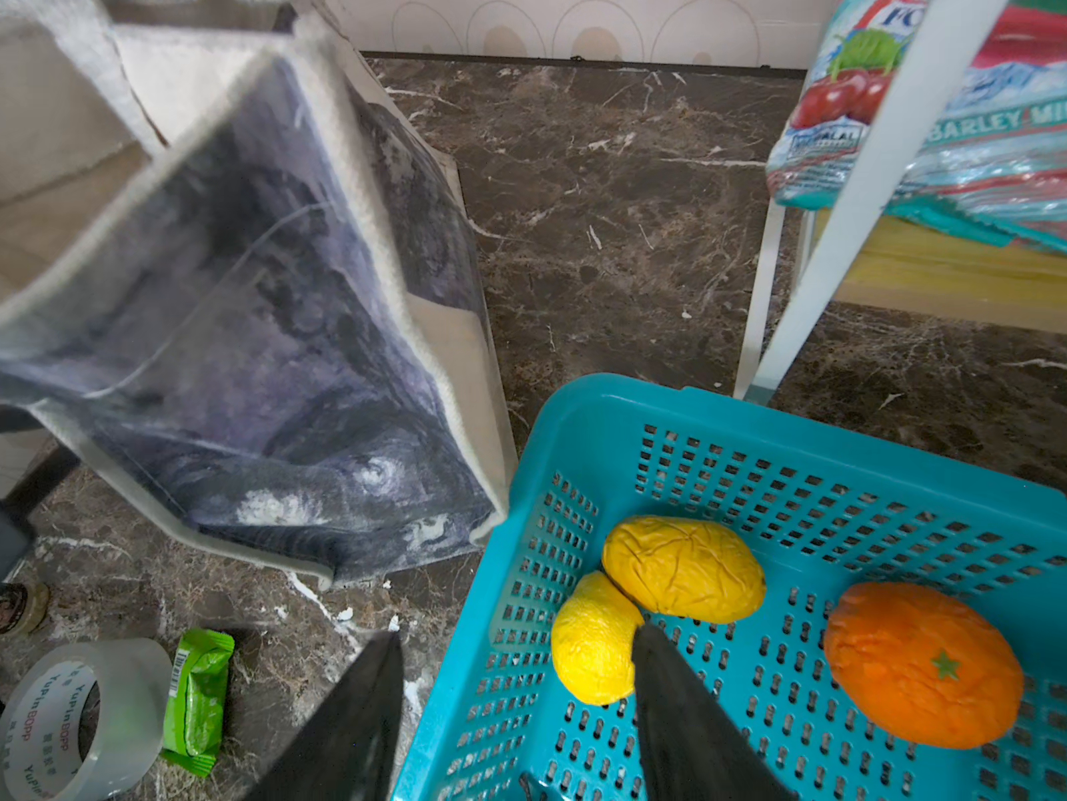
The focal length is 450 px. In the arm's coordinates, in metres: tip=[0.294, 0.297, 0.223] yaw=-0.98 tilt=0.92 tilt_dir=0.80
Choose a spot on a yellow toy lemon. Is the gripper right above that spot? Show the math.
Yellow toy lemon: pixel (592, 638)
Where the gripper would land: (591, 629)
Offset right in the picture: about 0.001 m
Offset up in the picture: about -0.004 m
Picture right, in the arm's axes = (cos(yaw), sin(yaw)) = (cos(-0.98), sin(-0.98)) = (0.557, -0.830)
Picture up, in the arm's axes = (-sin(yaw), cos(yaw)) = (0.830, 0.557)
Move = offset right * picture right + offset up * picture up = 0.001 * (0.557, -0.830) + (-0.004) * (0.830, 0.557) = (-0.003, -0.003) m
Target = tip + move = (0.294, 0.297) + (-0.003, -0.003) = (0.291, 0.294) m
Distance to move = sqrt((-0.003)^2 + (-0.003)^2) = 0.004 m
Lined up (within 0.02 m)? 0.004 < 0.02, so yes
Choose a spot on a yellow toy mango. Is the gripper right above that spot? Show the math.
Yellow toy mango: pixel (682, 568)
Where the gripper would land: (591, 629)
Offset right in the picture: about 0.049 m
Offset up in the picture: about 0.026 m
Picture right, in the arm's axes = (cos(yaw), sin(yaw)) = (cos(-0.98), sin(-0.98)) = (0.557, -0.830)
Picture up, in the arm's axes = (-sin(yaw), cos(yaw)) = (0.830, 0.557)
Move = offset right * picture right + offset up * picture up = 0.049 * (0.557, -0.830) + 0.026 * (0.830, 0.557) = (0.049, -0.026) m
Target = tip + move = (0.294, 0.297) + (0.049, -0.026) = (0.343, 0.271) m
Distance to move = sqrt(0.049^2 + (-0.026)^2) = 0.055 m
Lined up (within 0.02 m)? 0.055 >= 0.02, so no
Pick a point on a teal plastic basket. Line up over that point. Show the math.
Teal plastic basket: pixel (779, 429)
Where the gripper would land: (591, 629)
Offset right in the picture: about 0.093 m
Offset up in the picture: about 0.075 m
Picture right, in the arm's axes = (cos(yaw), sin(yaw)) = (cos(-0.98), sin(-0.98)) = (0.557, -0.830)
Picture up, in the arm's axes = (-sin(yaw), cos(yaw)) = (0.830, 0.557)
Move = offset right * picture right + offset up * picture up = 0.093 * (0.557, -0.830) + 0.075 * (0.830, 0.557) = (0.114, -0.035) m
Target = tip + move = (0.294, 0.297) + (0.114, -0.035) = (0.408, 0.262) m
Distance to move = sqrt(0.114^2 + (-0.035)^2) = 0.119 m
Lined up before moving (within 0.02 m)? 0.119 >= 0.02, so no
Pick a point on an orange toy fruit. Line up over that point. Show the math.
Orange toy fruit: pixel (923, 666)
Where the gripper would land: (591, 629)
Offset right in the picture: about 0.145 m
Offset up in the picture: about -0.014 m
Picture right, in the arm's axes = (cos(yaw), sin(yaw)) = (cos(-0.98), sin(-0.98)) = (0.557, -0.830)
Picture up, in the arm's axes = (-sin(yaw), cos(yaw)) = (0.830, 0.557)
Move = offset right * picture right + offset up * picture up = 0.145 * (0.557, -0.830) + (-0.014) * (0.830, 0.557) = (0.069, -0.128) m
Target = tip + move = (0.294, 0.297) + (0.069, -0.128) = (0.363, 0.169) m
Distance to move = sqrt(0.069^2 + (-0.128)^2) = 0.145 m
Lined up before moving (within 0.02 m)? 0.145 >= 0.02, so no
